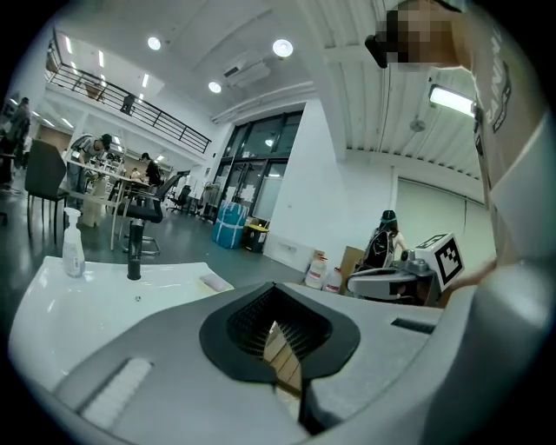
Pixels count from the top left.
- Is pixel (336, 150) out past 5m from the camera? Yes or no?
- No.
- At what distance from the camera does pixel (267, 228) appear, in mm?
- 3454mm.
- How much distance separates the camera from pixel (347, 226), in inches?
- 90.9in.
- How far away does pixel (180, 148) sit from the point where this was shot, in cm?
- 441.9cm.
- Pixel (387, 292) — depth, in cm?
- 13.5cm.
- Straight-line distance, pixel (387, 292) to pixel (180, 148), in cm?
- 681.0cm.
